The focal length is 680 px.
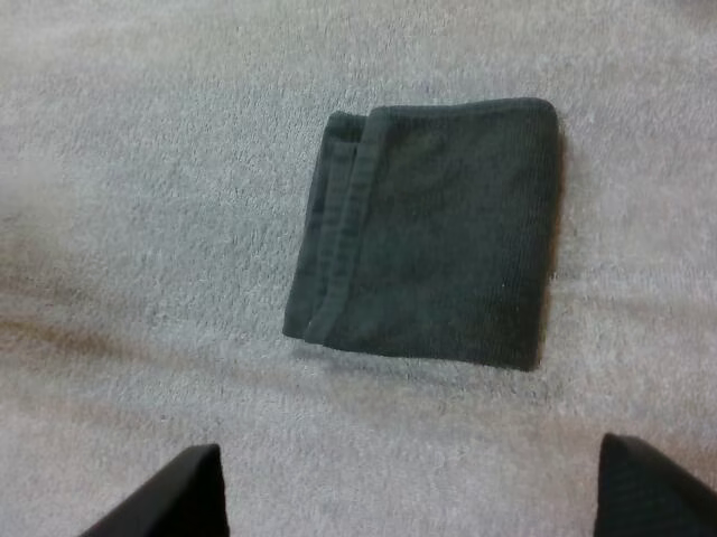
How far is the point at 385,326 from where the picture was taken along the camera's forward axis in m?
0.37

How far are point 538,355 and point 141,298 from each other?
25.3cm

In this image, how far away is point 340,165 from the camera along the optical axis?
0.40 metres

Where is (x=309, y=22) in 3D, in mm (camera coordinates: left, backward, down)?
(37, -448, -167)

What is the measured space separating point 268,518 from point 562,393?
17.2 centimetres

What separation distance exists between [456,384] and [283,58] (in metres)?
0.24

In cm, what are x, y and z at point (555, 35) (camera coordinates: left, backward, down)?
(-10.6, -38.7, -13.7)

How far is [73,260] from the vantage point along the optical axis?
0.47m

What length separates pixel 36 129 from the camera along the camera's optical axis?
0.51 meters

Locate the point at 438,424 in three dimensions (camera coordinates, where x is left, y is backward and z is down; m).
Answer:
(-0.037, -0.354, 0.076)

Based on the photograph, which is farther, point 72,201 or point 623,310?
point 72,201

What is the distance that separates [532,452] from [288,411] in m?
0.14

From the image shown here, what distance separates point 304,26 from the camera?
448 mm

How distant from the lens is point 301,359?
39.0 cm

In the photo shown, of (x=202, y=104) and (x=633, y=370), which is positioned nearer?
(x=633, y=370)

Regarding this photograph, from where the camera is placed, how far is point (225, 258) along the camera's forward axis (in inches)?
16.69

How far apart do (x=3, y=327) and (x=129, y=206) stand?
124 mm

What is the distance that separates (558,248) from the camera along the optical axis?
0.35m

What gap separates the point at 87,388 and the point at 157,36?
25.1cm

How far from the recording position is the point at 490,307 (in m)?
0.35

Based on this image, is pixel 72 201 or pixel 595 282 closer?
pixel 595 282
